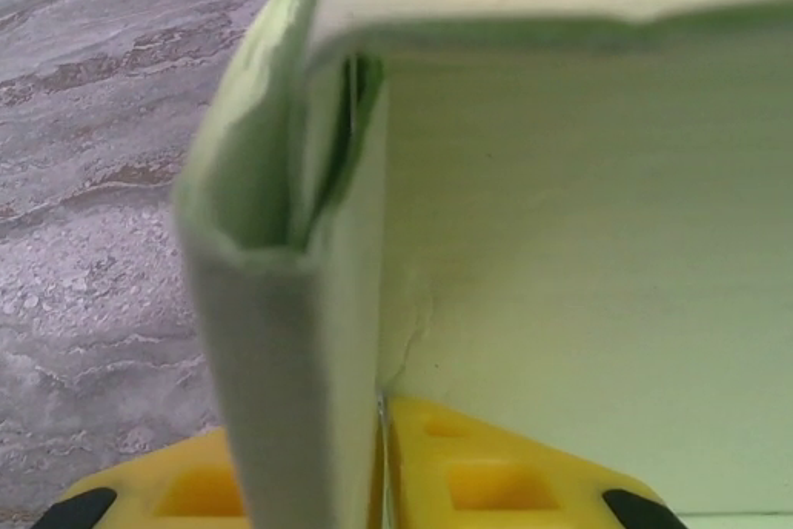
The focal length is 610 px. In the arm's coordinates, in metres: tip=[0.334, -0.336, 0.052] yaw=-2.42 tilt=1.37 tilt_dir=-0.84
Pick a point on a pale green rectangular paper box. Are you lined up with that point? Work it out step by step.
Pale green rectangular paper box: pixel (510, 183)
Going straight down, the gripper lands at: (357, 430)
Error right in the picture: about 0.020 m
Error up in the picture: about 0.001 m
Picture right, in the arm's axes = (cos(yaw), sin(yaw)) = (cos(-2.42), sin(-2.42)) = (-0.751, -0.661)
Picture up, in the arm's axes = (-sin(yaw), cos(yaw)) = (0.661, -0.751)
Move = error right * picture right + error up * picture up = 0.020 * (-0.751, -0.661) + 0.001 * (0.661, -0.751) = (-0.014, -0.014) m
Target = tip + move = (0.334, -0.336) + (-0.014, -0.014) = (0.320, -0.350) m
Length of the move = sqrt((-0.014)^2 + (-0.014)^2) = 0.01980 m
Lined up (within 0.02 m)? 0.01980 < 0.02, so yes
